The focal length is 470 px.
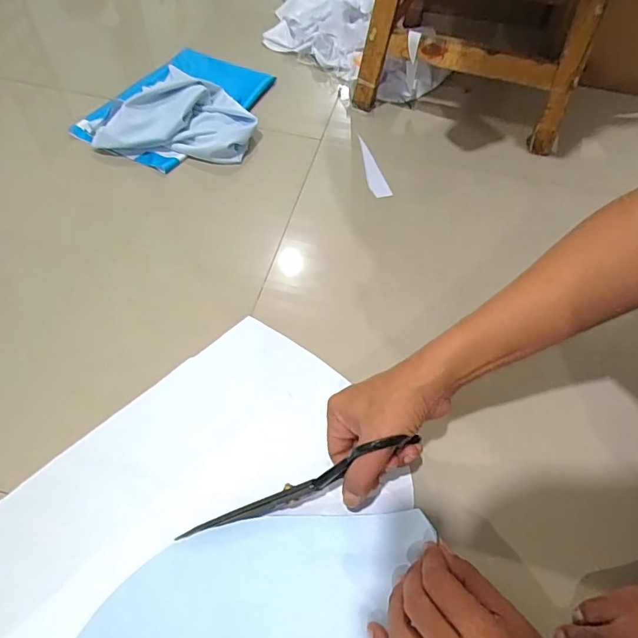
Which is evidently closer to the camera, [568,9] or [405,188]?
[405,188]

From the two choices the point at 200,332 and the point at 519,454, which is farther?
the point at 200,332

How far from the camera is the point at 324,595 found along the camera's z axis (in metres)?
0.393

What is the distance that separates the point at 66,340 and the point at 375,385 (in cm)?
33.8

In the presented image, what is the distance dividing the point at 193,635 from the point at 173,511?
9.7cm

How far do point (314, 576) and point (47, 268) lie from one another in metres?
0.449

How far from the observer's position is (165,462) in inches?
17.44

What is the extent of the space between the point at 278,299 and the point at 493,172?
407 millimetres

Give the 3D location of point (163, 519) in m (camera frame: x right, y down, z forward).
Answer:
(-0.137, 0.177, 0.413)

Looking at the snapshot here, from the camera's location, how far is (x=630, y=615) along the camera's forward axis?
0.371 meters

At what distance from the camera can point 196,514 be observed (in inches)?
16.38

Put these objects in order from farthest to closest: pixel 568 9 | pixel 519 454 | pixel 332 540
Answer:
pixel 568 9 → pixel 519 454 → pixel 332 540

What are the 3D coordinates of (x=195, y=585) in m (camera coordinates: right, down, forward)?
(-0.103, 0.224, 0.392)

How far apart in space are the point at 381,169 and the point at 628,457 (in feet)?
1.589

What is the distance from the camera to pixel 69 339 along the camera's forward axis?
0.507 meters

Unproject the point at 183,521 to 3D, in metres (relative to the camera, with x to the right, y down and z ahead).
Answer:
(-0.119, 0.178, 0.411)

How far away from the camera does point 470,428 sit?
0.475 metres

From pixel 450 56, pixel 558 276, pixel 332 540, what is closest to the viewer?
pixel 558 276

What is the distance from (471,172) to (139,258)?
0.498 m

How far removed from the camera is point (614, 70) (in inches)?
32.10

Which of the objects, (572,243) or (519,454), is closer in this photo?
(572,243)

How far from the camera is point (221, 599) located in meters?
0.389

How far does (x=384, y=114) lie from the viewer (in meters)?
0.782
